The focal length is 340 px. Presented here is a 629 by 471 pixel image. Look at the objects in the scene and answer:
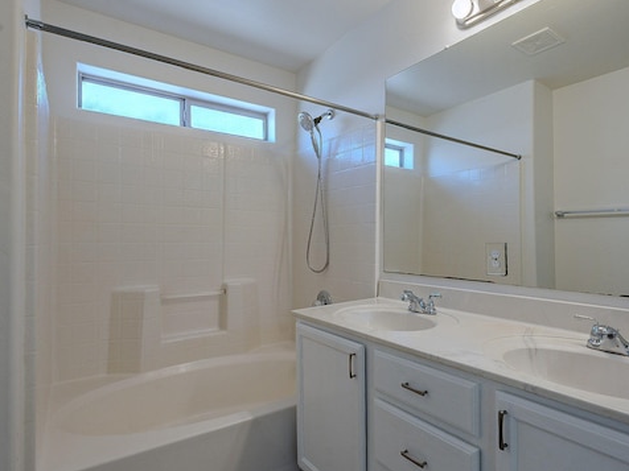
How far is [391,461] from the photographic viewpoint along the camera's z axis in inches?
41.3

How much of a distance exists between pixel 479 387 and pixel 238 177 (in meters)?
2.12

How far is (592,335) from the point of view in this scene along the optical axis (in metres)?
0.91

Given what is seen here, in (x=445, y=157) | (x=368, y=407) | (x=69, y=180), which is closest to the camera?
(x=368, y=407)

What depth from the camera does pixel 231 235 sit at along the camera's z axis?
2.52 meters

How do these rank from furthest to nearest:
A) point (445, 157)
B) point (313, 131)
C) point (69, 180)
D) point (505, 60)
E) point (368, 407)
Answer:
point (313, 131) > point (69, 180) > point (445, 157) > point (505, 60) > point (368, 407)

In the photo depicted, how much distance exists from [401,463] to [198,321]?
5.61ft

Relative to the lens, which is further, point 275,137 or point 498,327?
point 275,137

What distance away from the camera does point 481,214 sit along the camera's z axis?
1487 mm

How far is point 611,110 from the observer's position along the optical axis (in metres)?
1.04

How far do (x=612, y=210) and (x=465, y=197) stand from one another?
604 mm

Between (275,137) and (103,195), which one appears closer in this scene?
(103,195)

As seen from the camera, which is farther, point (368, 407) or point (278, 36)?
point (278, 36)

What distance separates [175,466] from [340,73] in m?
2.33

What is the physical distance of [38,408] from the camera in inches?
55.7

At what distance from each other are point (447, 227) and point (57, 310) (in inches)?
83.6

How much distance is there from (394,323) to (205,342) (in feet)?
4.52

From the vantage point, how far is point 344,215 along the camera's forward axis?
222 cm

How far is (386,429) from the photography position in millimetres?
1077

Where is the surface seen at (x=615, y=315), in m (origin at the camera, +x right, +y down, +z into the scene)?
(0.97, 0.26, 0.98)

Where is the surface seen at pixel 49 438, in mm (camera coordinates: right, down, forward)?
(-1050, 825, 1497)

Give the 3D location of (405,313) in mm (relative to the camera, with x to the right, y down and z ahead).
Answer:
(427, 364, 1540)

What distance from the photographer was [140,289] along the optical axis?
2.20 meters
